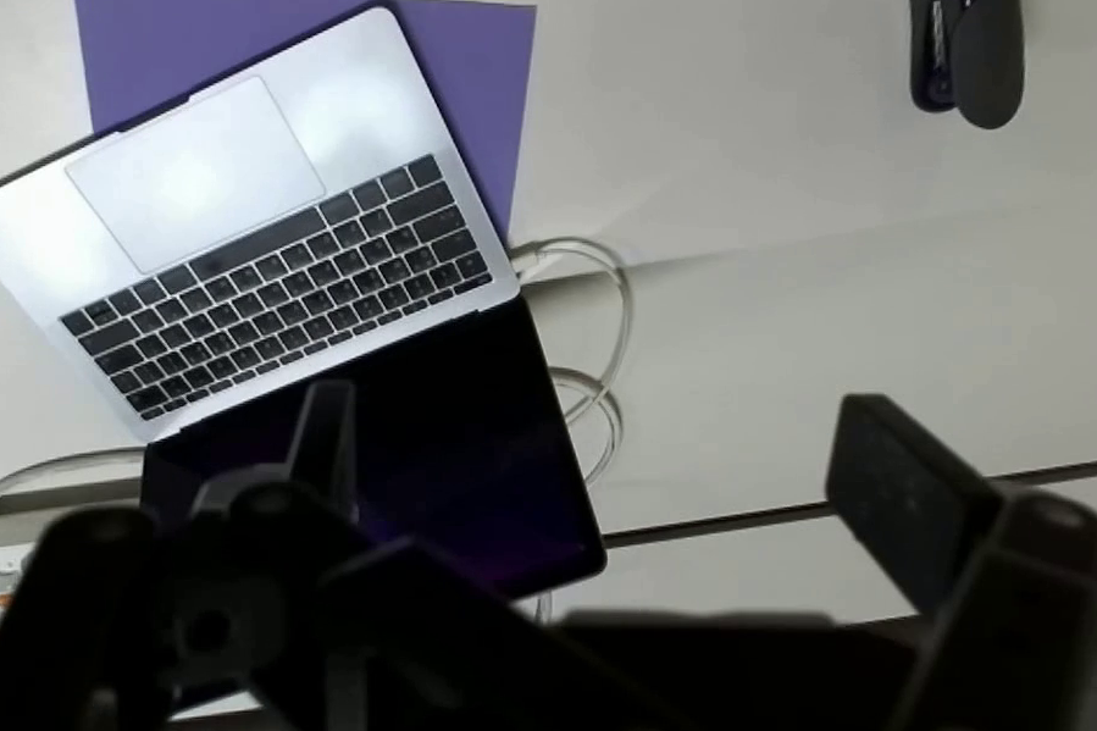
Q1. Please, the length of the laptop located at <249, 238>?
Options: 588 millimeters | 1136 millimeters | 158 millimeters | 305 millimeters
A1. 305 millimeters

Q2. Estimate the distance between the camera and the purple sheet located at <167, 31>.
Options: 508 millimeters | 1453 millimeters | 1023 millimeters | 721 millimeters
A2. 508 millimeters

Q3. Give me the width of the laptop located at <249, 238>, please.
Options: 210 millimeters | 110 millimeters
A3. 210 millimeters

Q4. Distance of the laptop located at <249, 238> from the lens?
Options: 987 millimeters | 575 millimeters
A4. 575 millimeters

